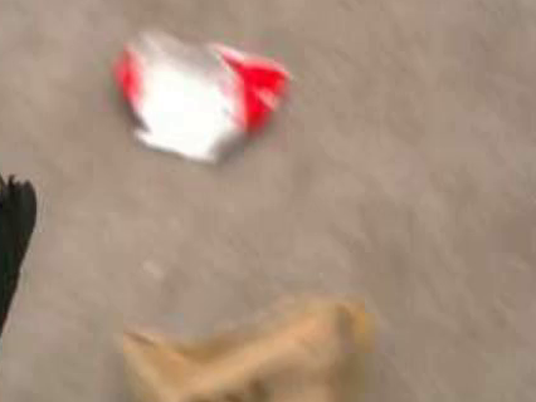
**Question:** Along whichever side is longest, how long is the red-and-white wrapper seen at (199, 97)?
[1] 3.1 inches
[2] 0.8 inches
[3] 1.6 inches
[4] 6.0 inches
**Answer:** 4

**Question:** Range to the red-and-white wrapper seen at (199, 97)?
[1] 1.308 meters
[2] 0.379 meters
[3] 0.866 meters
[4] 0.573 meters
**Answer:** 4

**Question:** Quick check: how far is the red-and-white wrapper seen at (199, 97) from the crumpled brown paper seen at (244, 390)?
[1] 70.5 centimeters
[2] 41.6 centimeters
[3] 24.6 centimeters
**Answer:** 3

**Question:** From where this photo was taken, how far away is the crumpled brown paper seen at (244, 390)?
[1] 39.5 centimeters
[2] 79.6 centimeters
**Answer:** 1

